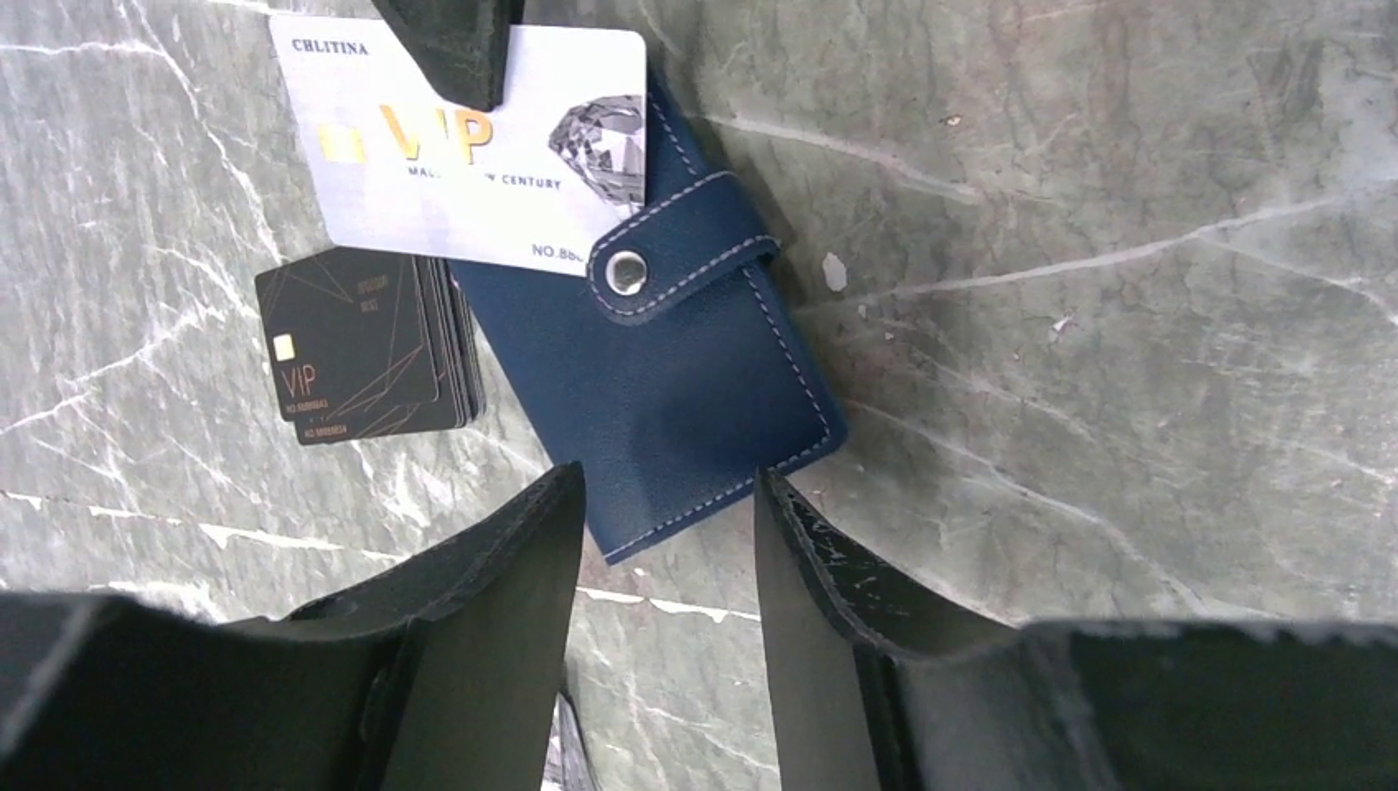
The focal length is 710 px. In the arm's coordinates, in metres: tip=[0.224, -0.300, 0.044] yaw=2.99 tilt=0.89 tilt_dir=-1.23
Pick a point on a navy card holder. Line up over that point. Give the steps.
Navy card holder: pixel (675, 378)
Where the gripper would land: (708, 468)
Gap right in the image ≈ -0.008 m
Gap up in the image ≈ 0.020 m
Image right, in the arm's axes = (cos(yaw), sin(yaw)) = (cos(2.99), sin(2.99)) = (-0.989, 0.151)
Image up, in the arm's axes = (-sin(yaw), cos(yaw)) = (-0.151, -0.989)
Move = gap right × image right + gap up × image up = -0.008 × (-0.989, 0.151) + 0.020 × (-0.151, -0.989) = (0.005, -0.021) m
Goal = tip + move = (0.224, -0.300) + (0.005, -0.021) = (0.229, -0.321) m
Distance to move = √(0.005² + (-0.021)²) = 0.022 m
Already lined up (within 0.02 m)? 0.022 ≥ 0.02, so no
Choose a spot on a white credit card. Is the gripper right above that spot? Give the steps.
White credit card: pixel (495, 149)
Where the gripper would land: (708, 468)
Gap right in the image ≈ -0.046 m
Gap up in the image ≈ 0.072 m
Image right, in the arm's axes = (cos(yaw), sin(yaw)) = (cos(2.99), sin(2.99)) = (-0.989, 0.151)
Image up, in the arm's axes = (-sin(yaw), cos(yaw)) = (-0.151, -0.989)
Move = gap right × image right + gap up × image up = -0.046 × (-0.989, 0.151) + 0.072 × (-0.151, -0.989) = (0.035, -0.078) m
Goal = tip + move = (0.224, -0.300) + (0.035, -0.078) = (0.259, -0.378) m
Distance to move = √(0.035² + (-0.078)²) = 0.085 m
Lined up (within 0.02 m)? 0.085 ≥ 0.02, so no
